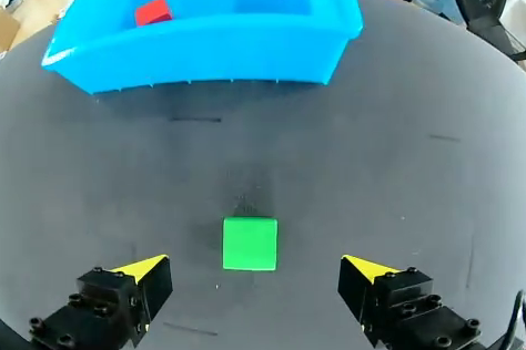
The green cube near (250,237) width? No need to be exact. Roughly 1 inch.
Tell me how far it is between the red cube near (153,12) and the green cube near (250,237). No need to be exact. About 7 inches.
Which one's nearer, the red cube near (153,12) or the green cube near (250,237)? Going with the green cube.
